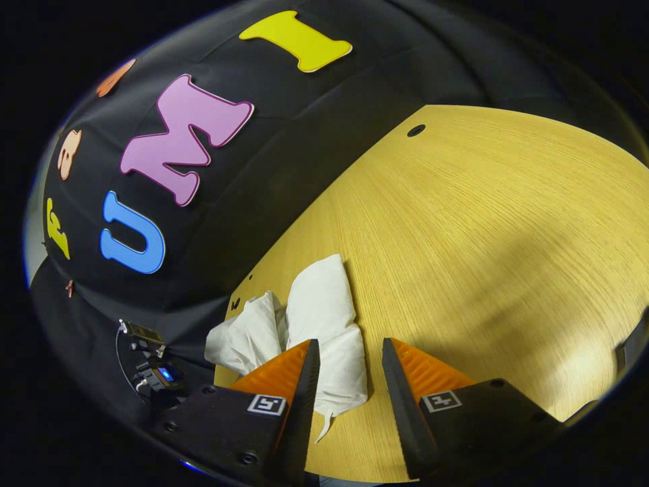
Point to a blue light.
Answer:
(162, 371)

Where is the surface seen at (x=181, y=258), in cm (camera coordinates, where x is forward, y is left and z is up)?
(63.7, 50.1, -5.6)

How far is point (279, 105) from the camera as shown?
1.444ft

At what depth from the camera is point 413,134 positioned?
436 mm

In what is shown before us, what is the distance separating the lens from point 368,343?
228 millimetres

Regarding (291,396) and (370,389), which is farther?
(370,389)

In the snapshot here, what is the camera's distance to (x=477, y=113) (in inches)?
11.05

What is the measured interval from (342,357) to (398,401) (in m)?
0.157

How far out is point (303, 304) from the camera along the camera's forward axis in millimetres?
315

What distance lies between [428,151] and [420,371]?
40.9 cm

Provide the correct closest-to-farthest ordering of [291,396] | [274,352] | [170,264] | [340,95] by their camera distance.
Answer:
1. [291,396]
2. [274,352]
3. [340,95]
4. [170,264]

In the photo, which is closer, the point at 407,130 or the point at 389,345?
the point at 389,345

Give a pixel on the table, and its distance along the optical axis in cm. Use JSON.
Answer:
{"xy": [502, 237], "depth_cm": 16.4}

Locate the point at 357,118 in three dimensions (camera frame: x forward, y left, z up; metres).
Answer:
(0.516, -0.087, 0.403)

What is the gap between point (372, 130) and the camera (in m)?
0.551

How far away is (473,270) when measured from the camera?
176mm

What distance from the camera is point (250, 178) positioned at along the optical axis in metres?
0.554

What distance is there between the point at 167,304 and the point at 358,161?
0.979 metres

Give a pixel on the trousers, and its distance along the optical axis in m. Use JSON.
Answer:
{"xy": [320, 325], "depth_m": 0.267}

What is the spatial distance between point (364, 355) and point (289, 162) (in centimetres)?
54.6
